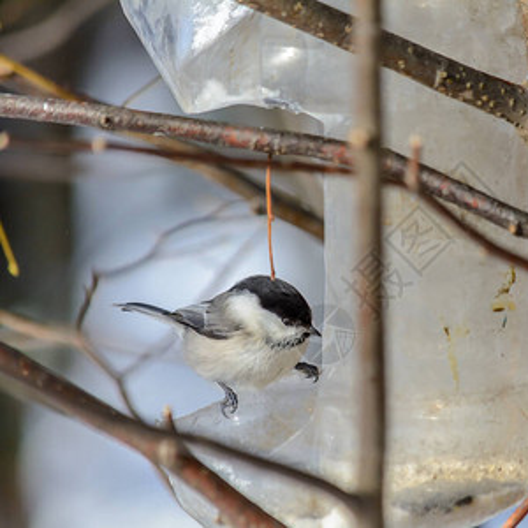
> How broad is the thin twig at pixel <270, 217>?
0.003 m.
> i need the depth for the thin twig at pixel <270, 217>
0.780 m.
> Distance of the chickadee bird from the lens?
0.952 m.
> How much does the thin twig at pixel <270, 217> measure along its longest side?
0.056 m.
